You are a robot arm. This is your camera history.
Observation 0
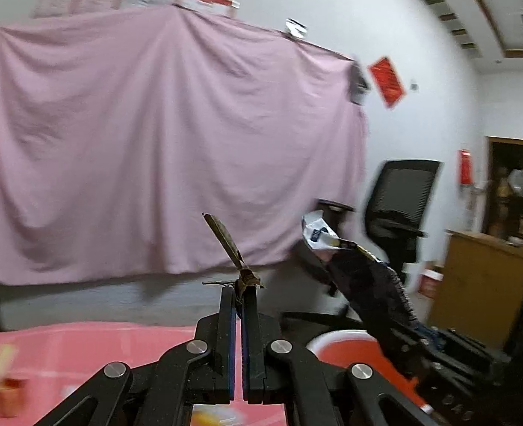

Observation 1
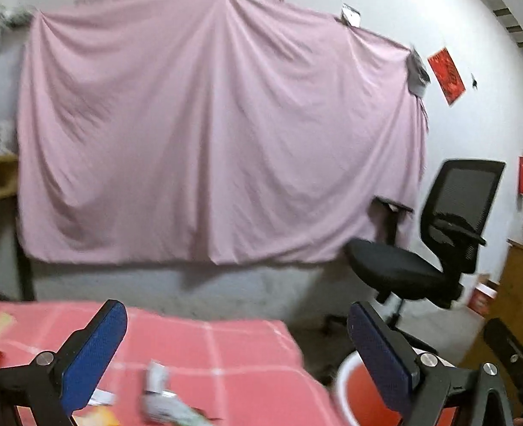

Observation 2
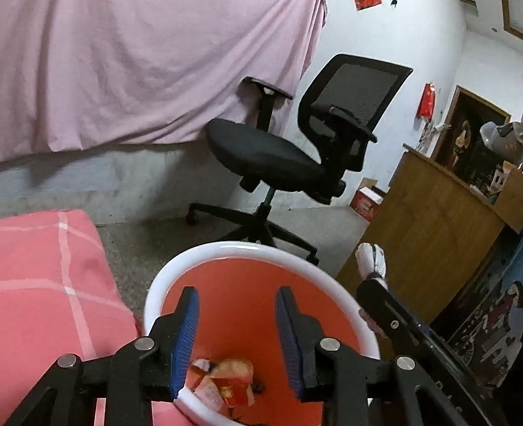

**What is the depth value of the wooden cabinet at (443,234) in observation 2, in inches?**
25.0

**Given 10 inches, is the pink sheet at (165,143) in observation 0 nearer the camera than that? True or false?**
false

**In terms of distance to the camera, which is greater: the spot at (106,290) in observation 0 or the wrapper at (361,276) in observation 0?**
spot at (106,290) in observation 0

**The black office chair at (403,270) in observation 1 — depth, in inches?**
30.3

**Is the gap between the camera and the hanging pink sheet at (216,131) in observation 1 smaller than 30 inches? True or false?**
false

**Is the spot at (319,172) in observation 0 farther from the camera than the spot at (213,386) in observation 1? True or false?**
true

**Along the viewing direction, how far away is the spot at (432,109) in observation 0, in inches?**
73.4

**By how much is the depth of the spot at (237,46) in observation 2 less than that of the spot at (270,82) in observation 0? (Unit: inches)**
8.9

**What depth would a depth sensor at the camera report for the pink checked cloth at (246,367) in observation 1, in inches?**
9.9

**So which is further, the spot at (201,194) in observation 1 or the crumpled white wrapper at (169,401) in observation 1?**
spot at (201,194) in observation 1

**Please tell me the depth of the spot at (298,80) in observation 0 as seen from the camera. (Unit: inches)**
46.0

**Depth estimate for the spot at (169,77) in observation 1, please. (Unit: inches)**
33.0

